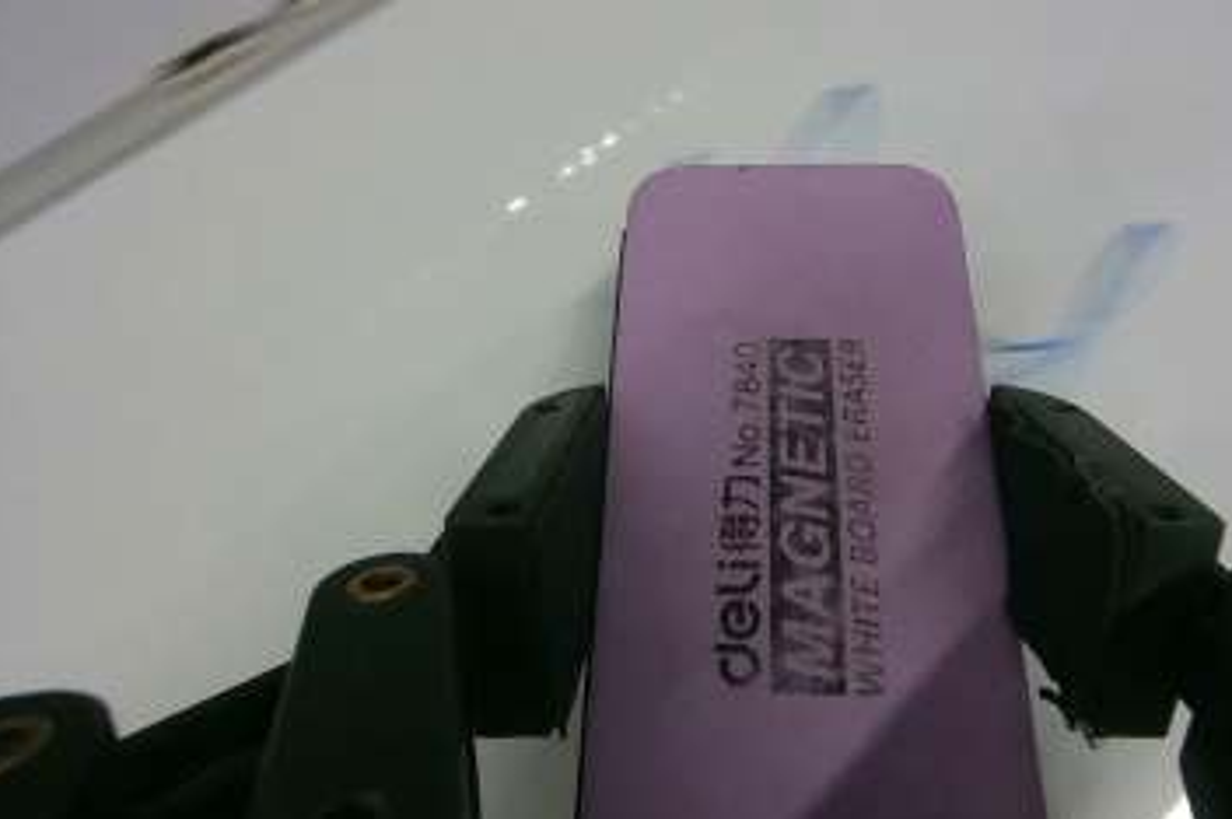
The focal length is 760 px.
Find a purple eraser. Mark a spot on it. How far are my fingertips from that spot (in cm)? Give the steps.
Where the fingertips would meet: at (789, 471), depth ≈ 11.4 cm
Purple eraser: at (810, 698), depth ≈ 7.8 cm
Ahead = object depth − fingertip depth = 7.8 − 11.4 = -3.6 cm
Right of the fingertips ≈ -0.1 cm
Down from the fingertips ≈ 2.1 cm
Distance = √(ahead² + right² + down²) = √((-3.6)² + (-0.1)² + 2.1²) = 4.2 cm
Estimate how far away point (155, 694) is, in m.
0.121
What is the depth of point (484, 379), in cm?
14.1
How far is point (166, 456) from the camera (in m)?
0.138
